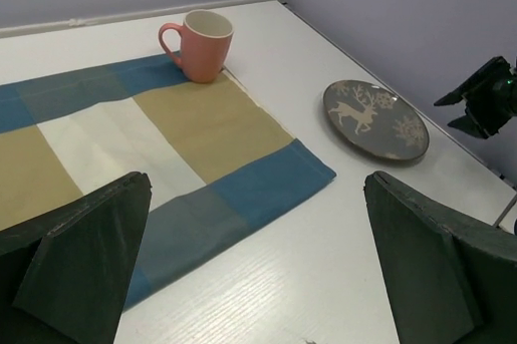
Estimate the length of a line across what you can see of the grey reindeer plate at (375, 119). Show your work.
Actual size ~ 21.3 cm
Edge pixels: (325, 90), (426, 150)
Size in the image = sqrt((426 - 325)**2 + (150 - 90)**2) = 117 px
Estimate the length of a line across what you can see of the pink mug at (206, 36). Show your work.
Actual size ~ 11.5 cm
Edge pixels: (175, 64), (227, 19)
Size in the image = sqrt((227 - 175)**2 + (64 - 19)**2) = 69 px
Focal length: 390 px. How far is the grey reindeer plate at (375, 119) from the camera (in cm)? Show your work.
Depth = focal length * actual size / size in the image = 390 * 21.3 / 117 = 71.0 cm
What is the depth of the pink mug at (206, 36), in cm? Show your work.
Depth = focal length * actual size / size in the image = 390 * 11.5 / 69 = 65.0 cm
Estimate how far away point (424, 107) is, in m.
0.88
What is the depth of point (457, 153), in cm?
75.8
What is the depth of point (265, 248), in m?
0.49
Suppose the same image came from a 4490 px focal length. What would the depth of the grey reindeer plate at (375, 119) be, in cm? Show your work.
Depth = focal length * actual size / size in the image = 4490 * 21.3 / 117 = 817.4 cm
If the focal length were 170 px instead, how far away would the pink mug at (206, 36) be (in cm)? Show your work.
Depth = focal length * actual size / size in the image = 170 * 11.5 / 69 = 28.3 cm
